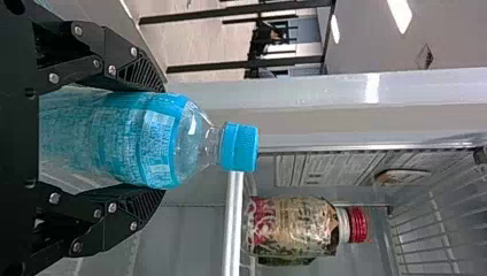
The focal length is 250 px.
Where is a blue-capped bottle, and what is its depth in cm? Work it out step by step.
Location: (139, 138)
Edges: (145, 185), (151, 92)
Span in the image = sqrt((151 - 145)^2 + (185 - 92)^2) = 93 px
True span: about 5.7 cm
Distance from the camera = focal length * true span / span in the image = 250 * 5.7 / 93 = 15.3 cm
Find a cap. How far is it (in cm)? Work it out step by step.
Location: (239, 146)
Edges: (237, 170), (241, 125)
Span in the image = sqrt((241 - 237)^2 + (170 - 125)^2) = 45 px
True span: about 3.0 cm
Distance from the camera = focal length * true span / span in the image = 250 * 3.0 / 45 = 16.7 cm
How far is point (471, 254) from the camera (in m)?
0.316
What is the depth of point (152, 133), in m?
0.141
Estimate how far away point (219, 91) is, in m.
0.261
